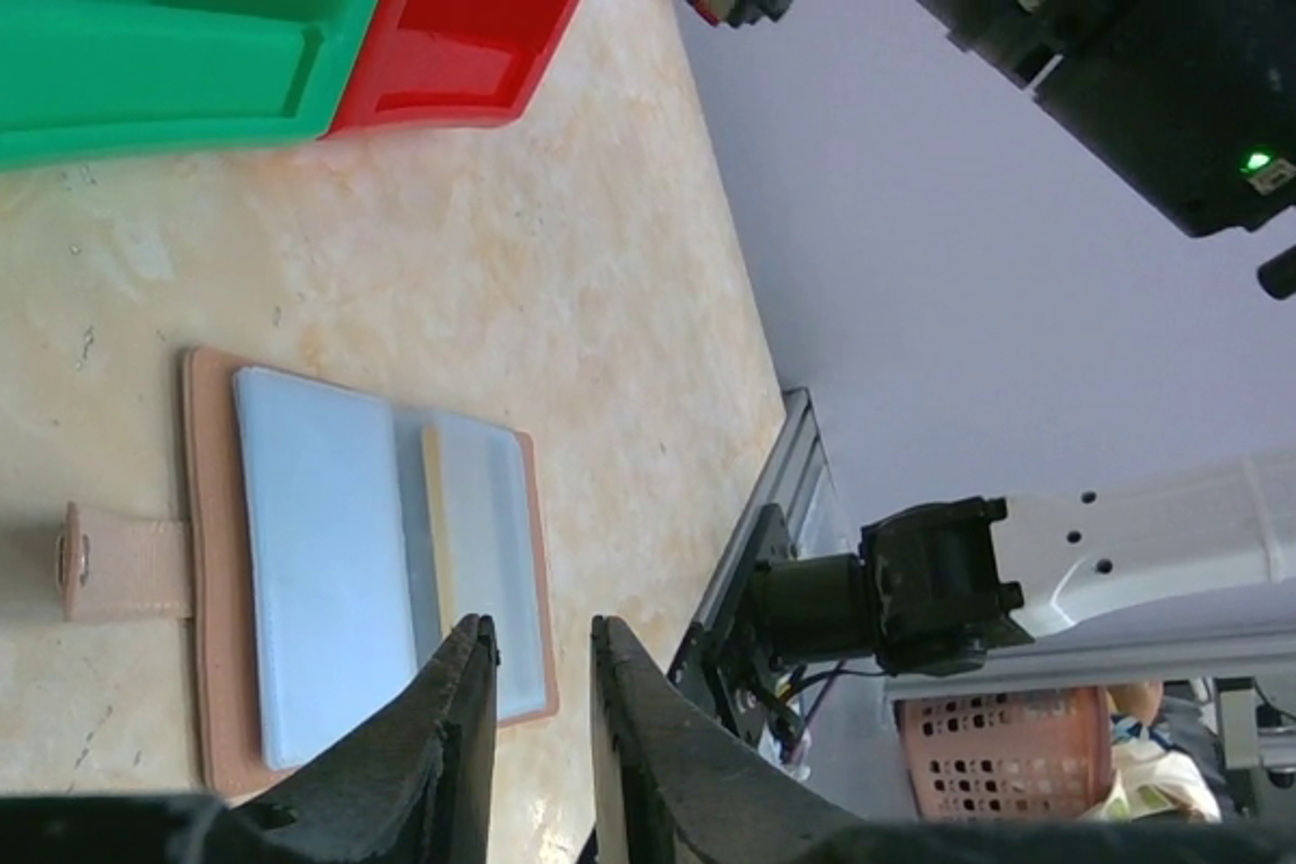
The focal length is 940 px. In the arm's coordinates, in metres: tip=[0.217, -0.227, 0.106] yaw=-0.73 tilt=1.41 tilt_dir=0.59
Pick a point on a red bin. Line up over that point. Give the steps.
Red bin: at (454, 55)
Spot straight below the gripper: (156, 707)
Gap right in the picture: about 0.031 m
Gap up in the picture: about 0.194 m
Picture right, in the arm's axes = (cos(yaw), sin(yaw)) = (cos(-0.73), sin(-0.73)) = (0.745, -0.667)
Picture up, in the arm's axes = (-sin(yaw), cos(yaw)) = (0.667, 0.745)
Move = gap right * picture right + gap up * picture up = 0.031 * (0.745, -0.667) + 0.194 * (0.667, 0.745) = (0.152, 0.124) m
Target = tip + move = (0.217, -0.227) + (0.152, 0.124) = (0.369, -0.103) m
Distance to move = sqrt(0.152^2 + 0.124^2) = 0.196 m
Lined up to begin with (within 0.02 m)? 0.196 >= 0.02, so no
